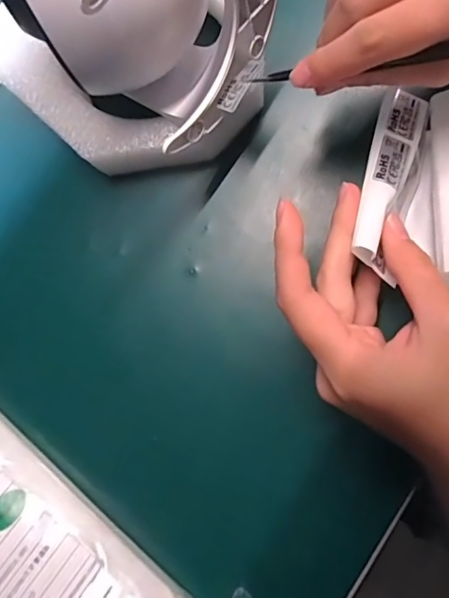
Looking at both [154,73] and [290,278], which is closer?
[290,278]

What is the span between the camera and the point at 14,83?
0.888 feet

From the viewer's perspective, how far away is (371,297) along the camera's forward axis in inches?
9.46

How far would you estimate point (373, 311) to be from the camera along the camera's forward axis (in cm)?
24.1

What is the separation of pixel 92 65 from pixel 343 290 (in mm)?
152

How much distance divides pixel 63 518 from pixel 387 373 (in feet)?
0.607

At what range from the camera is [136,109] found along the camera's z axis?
0.259 metres

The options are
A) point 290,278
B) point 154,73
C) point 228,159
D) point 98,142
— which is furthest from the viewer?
point 228,159

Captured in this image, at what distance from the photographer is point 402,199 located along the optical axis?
9.03 inches

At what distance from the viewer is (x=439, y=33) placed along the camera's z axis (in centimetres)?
15.8

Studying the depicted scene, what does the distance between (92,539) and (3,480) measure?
54 millimetres

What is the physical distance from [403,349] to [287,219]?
0.235ft

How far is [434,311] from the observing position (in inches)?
8.07

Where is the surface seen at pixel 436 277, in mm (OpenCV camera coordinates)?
(94, -11, 207)

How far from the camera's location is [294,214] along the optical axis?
7.96 inches

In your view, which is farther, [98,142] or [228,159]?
[228,159]

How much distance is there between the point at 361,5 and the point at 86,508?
0.924 ft

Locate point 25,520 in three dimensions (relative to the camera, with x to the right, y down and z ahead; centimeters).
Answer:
(-9.6, 10.3, 27.8)

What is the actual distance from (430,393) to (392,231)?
6.9 centimetres

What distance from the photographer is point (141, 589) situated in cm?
27.9

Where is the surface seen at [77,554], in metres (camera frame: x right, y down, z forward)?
(-0.068, 0.118, 0.275)

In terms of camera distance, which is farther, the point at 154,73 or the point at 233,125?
the point at 233,125

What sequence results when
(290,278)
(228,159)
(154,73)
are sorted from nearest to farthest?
1. (290,278)
2. (154,73)
3. (228,159)
